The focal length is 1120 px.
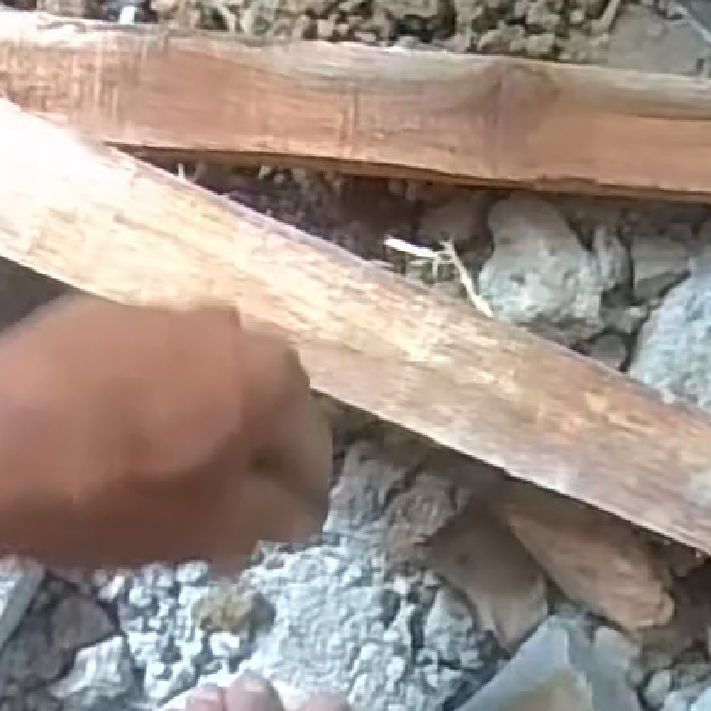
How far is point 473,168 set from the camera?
474 millimetres

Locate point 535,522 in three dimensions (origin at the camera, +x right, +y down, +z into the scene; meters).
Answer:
(0.085, 0.078, 0.522)

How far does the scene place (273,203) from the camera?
22.45 inches

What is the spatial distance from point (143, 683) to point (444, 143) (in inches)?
11.13

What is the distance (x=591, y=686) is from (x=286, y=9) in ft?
1.121

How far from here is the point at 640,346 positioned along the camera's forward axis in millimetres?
534

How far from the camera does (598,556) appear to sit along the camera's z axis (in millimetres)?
515

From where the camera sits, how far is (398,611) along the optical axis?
1.760 feet

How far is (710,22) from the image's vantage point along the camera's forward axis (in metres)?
0.518

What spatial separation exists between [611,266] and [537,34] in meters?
0.120

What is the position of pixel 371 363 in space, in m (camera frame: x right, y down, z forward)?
(0.007, 0.003, 0.429)

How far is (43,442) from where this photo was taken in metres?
0.280

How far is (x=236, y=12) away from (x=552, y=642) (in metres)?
0.330

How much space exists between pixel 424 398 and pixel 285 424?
11.1 centimetres

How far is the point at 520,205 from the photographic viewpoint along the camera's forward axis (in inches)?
20.34

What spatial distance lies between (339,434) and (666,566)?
0.171 metres

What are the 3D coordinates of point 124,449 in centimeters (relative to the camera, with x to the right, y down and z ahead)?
(-5.8, 2.4, 29.2)

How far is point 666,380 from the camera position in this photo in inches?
20.52
